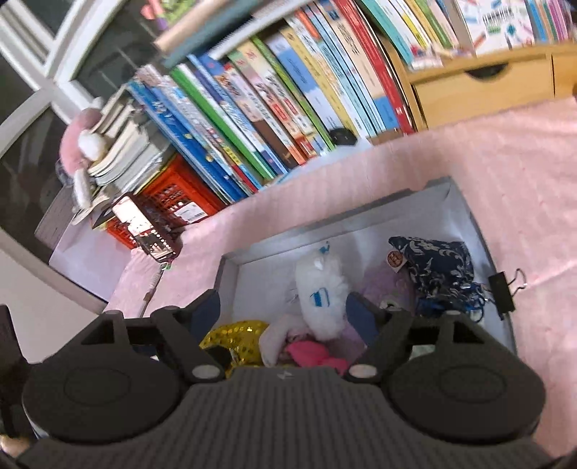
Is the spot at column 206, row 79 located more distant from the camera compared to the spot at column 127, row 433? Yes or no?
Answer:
yes
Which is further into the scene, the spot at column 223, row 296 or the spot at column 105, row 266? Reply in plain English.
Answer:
The spot at column 105, row 266 is farther.
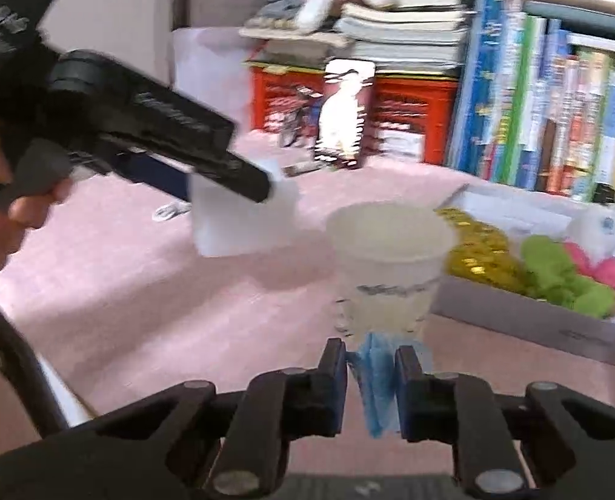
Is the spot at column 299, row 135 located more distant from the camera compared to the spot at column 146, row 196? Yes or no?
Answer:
yes
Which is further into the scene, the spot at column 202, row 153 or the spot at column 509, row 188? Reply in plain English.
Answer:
The spot at column 509, row 188 is farther.
